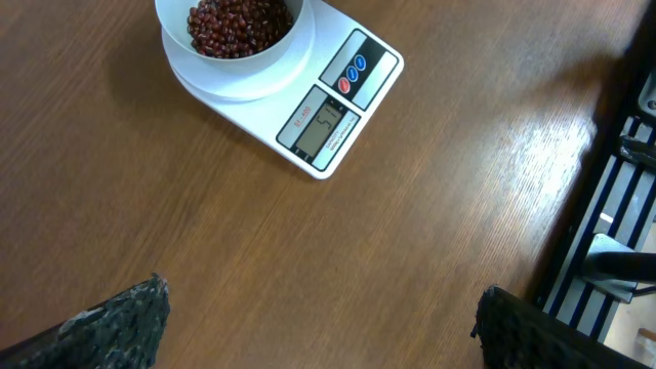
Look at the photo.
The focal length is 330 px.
Input: Shift needed to aim at the scale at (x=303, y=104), excluding any forward motion (centimeters)?
Output: 2.4 left, 0.2 up
Input: How far should the end effector advance along its axis to be level with the scale (centimeters)? Number only.
Output: 24.8
Input: Give the two-axis move, ignoring depth, that centers the gripper on the white bowl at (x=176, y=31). (Unit: centimeters)
Output: 12.7 left, 6.6 up
Input: Tell me whether the jaws would still fall short of the white bowl once pushed 46 centimetres along their axis.
Output: No
